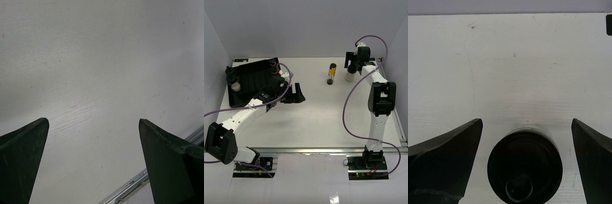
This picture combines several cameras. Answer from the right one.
Tell me the distance from the viewpoint to the jar at (525,168). (in metres)
Approximately 0.127 m.
